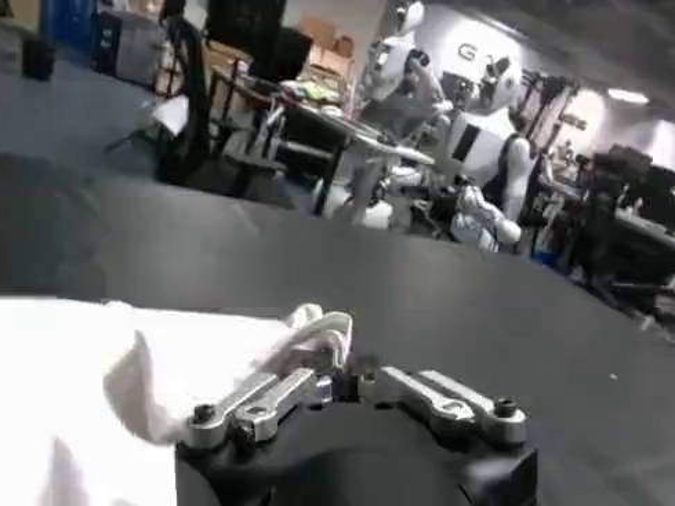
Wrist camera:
| depth order the point at (570, 32) vs the point at (372, 163) - farther | The point at (570, 32). |
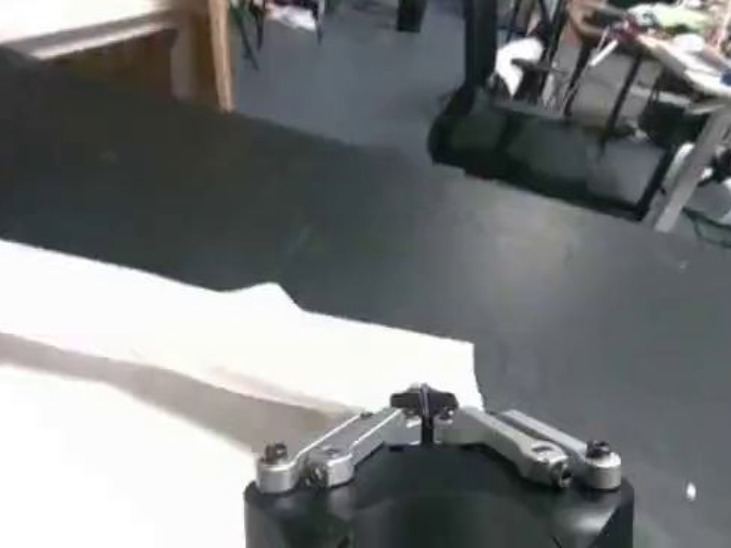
| depth order the point at (509, 109) vs the point at (52, 188) - farther | The point at (509, 109). |
